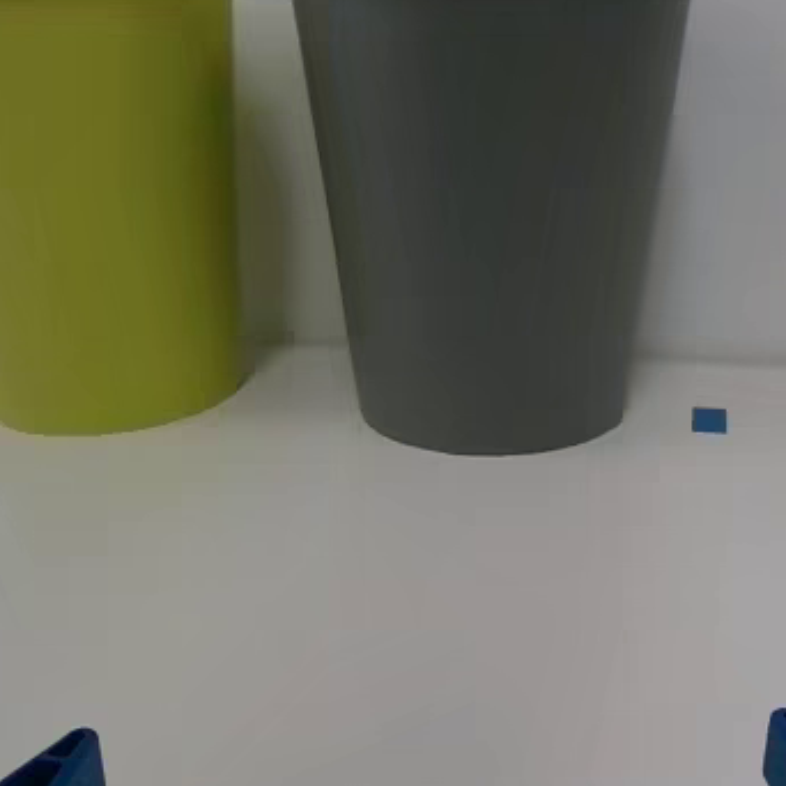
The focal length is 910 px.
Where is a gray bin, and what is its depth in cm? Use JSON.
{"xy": [490, 198], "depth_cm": 40.3}
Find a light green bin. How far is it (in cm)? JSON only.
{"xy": [81, 207], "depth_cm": 45.3}
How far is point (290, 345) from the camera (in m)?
0.652
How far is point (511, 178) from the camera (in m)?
0.398
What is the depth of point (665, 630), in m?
0.325
